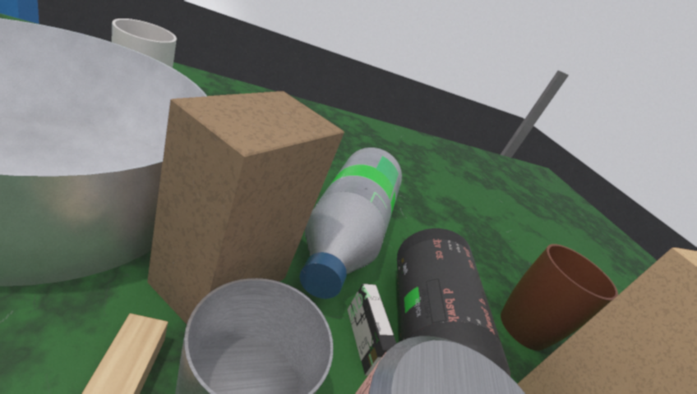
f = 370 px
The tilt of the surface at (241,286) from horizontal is 89 deg.
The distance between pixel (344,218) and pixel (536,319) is 18.2 centimetres.
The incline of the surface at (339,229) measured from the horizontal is 30 deg.
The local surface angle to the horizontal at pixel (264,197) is 90 deg.
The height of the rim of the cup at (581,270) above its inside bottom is 7.4 centimetres.
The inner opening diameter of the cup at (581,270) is 5.6 centimetres.
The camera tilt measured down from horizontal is 31 deg.
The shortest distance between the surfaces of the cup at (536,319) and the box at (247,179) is 19.7 centimetres.
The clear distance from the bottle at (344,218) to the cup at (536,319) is 12.7 centimetres.
